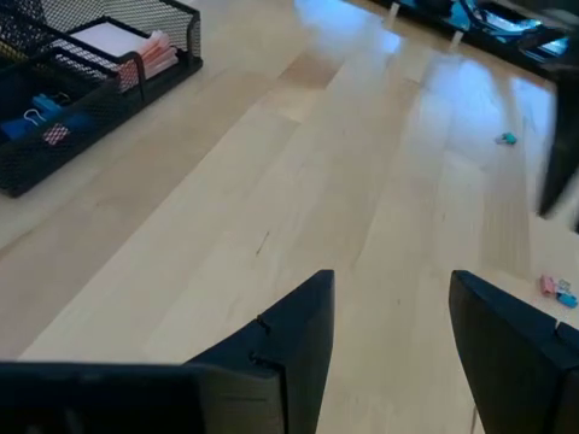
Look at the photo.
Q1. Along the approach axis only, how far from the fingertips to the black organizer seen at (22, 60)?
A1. Roughly 182 mm.

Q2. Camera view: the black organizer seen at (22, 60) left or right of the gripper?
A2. Going by the photo, left.

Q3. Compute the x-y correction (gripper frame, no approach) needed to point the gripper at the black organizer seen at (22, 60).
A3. Shift 228 mm to the left and 68 mm up.

